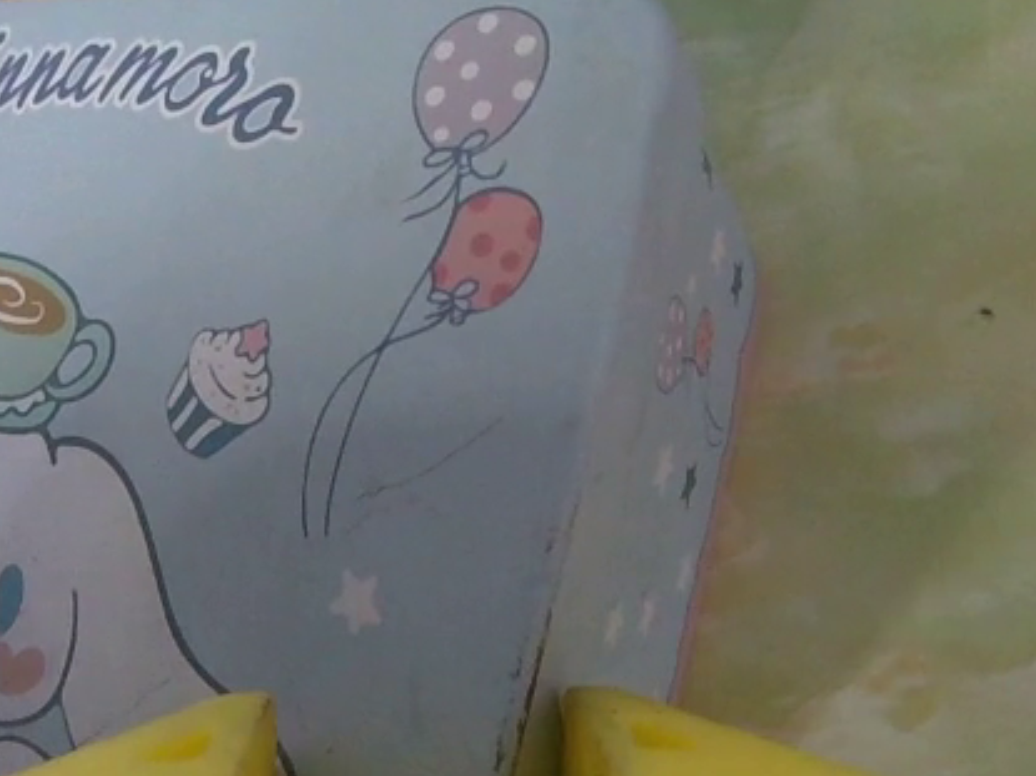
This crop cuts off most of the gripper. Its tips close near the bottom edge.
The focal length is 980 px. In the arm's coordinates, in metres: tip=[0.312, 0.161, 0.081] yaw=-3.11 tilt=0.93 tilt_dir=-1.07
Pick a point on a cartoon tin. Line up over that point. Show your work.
Cartoon tin: at (223, 333)
Going straight down, the gripper lands at: (422, 739)
Offset right in the image ≈ -0.020 m
Offset up in the image ≈ 0.044 m
Image right, in the arm's axes = (cos(yaw), sin(yaw)) = (cos(-3.11), sin(-3.11)) = (-1.000, -0.032)
Image up, in the arm's axes = (-sin(yaw), cos(yaw)) = (0.032, -1.000)
Move = offset right · image right + offset up · image up = -0.020 · (-1.000, -0.032) + 0.044 · (0.032, -1.000) = (0.021, -0.043) m
Goal = tip + move = (0.312, 0.161) + (0.021, -0.043) = (0.333, 0.118) m
Distance to move = √(0.021² + (-0.043)²) = 0.048 m
Lined up to begin with (within 0.02 m)? 0.048 ≥ 0.02, so no
